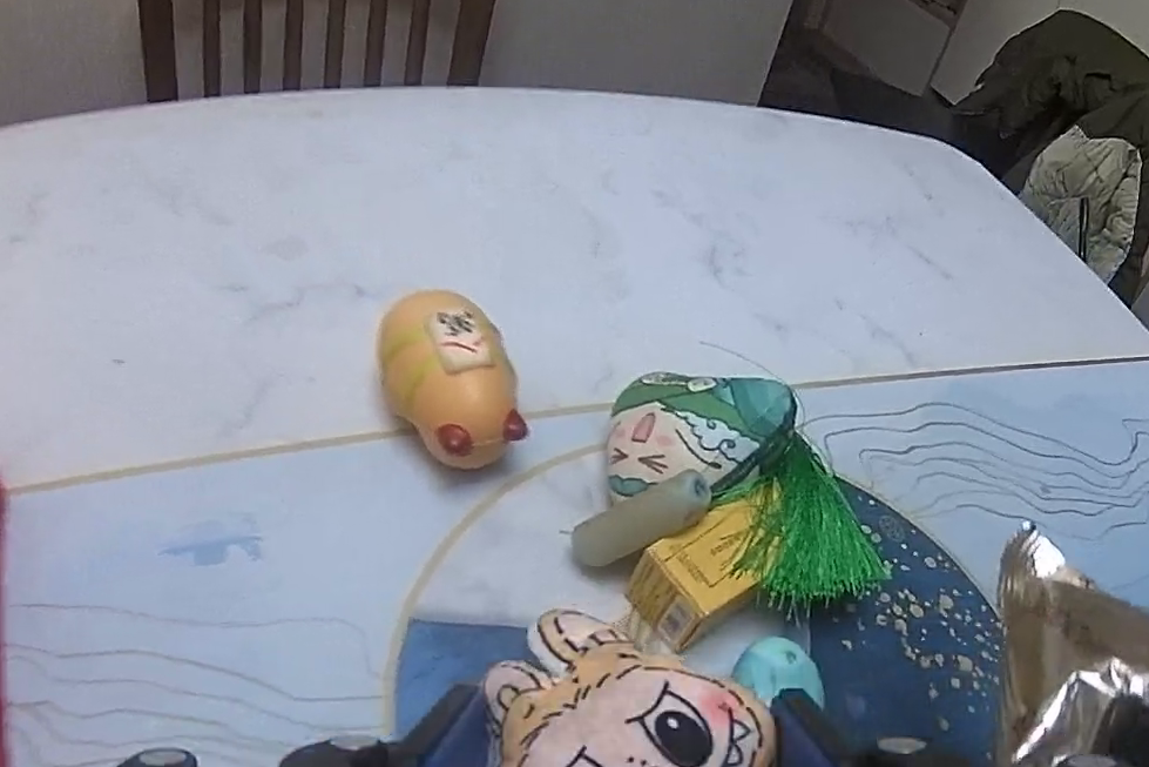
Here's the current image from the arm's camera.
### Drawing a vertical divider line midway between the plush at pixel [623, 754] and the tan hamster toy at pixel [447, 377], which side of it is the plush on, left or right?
Right

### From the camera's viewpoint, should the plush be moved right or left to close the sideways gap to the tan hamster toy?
Left

